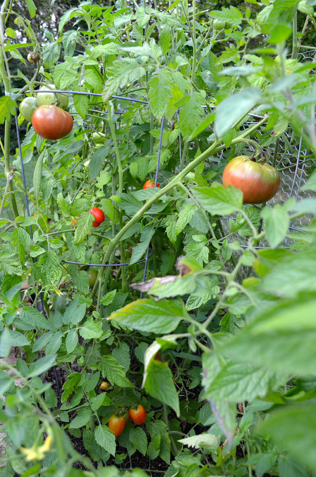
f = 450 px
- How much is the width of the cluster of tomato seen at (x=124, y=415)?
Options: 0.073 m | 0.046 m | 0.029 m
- 0.073 m
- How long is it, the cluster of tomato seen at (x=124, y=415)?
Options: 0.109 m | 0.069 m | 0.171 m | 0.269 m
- 0.109 m
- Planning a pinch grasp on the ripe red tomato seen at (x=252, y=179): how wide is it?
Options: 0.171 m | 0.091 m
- 0.091 m
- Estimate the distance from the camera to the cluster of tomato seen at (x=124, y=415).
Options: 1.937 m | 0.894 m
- 0.894 m
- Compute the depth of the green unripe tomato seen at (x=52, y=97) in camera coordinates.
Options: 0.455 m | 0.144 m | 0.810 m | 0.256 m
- 0.810 m
